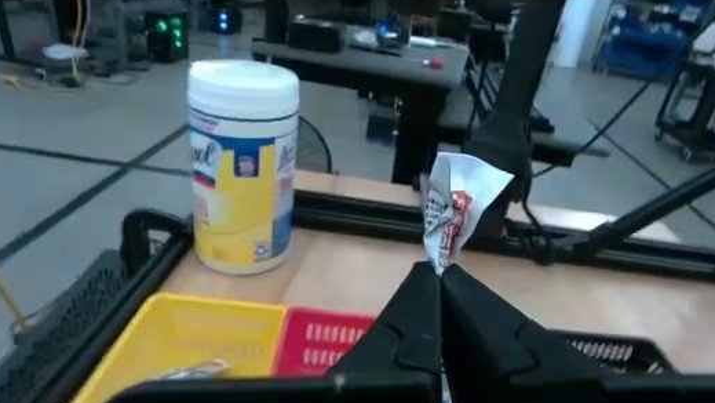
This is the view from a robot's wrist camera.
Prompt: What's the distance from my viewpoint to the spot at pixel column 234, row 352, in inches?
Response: about 15.1 in

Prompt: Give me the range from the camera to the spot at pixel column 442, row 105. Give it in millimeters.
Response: about 893 mm

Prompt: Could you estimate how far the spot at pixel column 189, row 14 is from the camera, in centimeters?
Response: about 466.8 cm

